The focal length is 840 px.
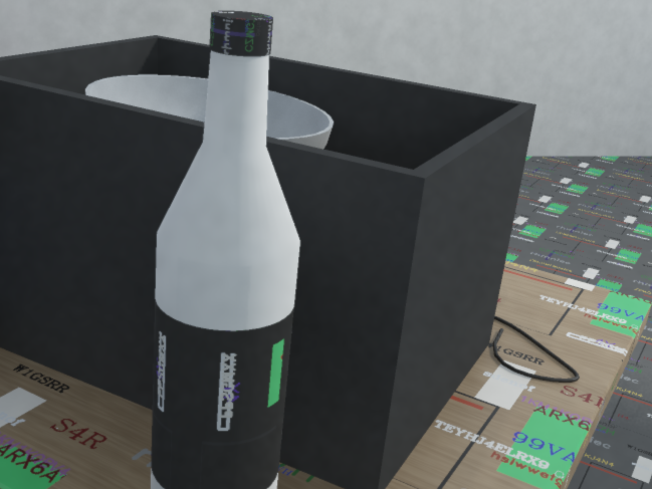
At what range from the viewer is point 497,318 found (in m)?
0.806

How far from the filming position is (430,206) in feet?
1.585

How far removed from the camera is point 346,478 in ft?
1.797

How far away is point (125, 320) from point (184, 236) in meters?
0.205

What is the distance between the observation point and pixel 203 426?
1.455 ft

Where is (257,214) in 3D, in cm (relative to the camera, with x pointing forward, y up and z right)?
(41.4, 1.5, -3.4)

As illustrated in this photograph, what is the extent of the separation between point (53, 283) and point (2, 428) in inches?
4.35

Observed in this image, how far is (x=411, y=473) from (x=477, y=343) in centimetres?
17.2

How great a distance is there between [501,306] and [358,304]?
37.0 centimetres

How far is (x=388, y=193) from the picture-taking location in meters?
0.473

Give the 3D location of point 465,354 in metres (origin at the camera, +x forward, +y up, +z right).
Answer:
(0.680, -0.089, 0.113)

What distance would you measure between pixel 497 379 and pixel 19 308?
1.287 feet

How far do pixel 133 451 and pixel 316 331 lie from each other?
15.7cm

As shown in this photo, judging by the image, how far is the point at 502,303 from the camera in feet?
2.773

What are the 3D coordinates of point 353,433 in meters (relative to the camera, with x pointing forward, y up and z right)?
(0.534, -0.121, 0.017)

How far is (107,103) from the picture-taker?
0.547 meters

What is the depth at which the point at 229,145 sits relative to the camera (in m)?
0.408

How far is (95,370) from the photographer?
24.61 inches
